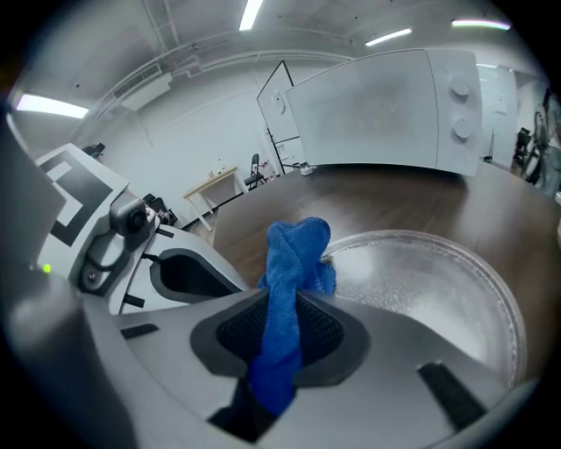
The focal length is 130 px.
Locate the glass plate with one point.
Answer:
(421, 281)

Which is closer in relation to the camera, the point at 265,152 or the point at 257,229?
the point at 257,229

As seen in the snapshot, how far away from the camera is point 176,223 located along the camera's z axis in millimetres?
2705

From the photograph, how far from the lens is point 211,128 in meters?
2.221

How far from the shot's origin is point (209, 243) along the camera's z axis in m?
1.907

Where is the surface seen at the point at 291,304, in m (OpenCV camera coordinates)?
(0.007, 0.063, 0.094)

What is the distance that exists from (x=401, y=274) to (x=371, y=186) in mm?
199

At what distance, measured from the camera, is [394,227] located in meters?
0.141

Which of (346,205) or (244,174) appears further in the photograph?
(244,174)

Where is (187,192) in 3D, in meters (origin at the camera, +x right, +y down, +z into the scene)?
(-1.650, -0.550, 1.959)

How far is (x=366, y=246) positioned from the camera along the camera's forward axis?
0.425 ft

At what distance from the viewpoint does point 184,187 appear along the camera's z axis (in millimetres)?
2490

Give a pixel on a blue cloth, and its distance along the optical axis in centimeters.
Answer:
[294,255], 11.1 centimeters

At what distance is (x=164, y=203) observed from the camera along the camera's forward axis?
2.415 m

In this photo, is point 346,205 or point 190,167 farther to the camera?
point 190,167

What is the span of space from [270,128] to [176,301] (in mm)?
2677

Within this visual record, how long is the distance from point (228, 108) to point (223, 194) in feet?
6.313

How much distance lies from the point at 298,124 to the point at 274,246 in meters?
0.387

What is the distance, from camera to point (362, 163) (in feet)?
0.971
